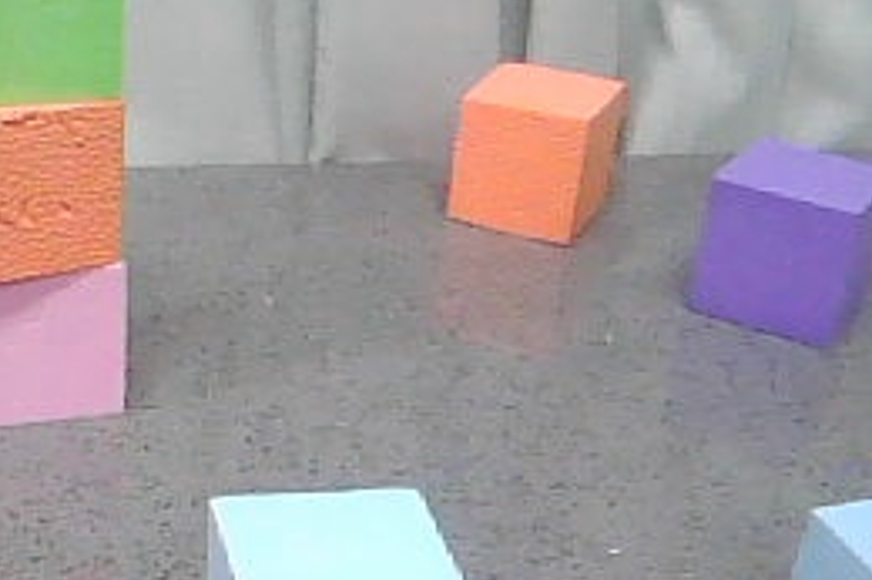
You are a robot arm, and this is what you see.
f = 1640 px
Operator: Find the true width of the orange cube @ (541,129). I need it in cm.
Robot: About 7.2 centimetres
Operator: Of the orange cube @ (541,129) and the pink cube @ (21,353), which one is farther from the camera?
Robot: The orange cube
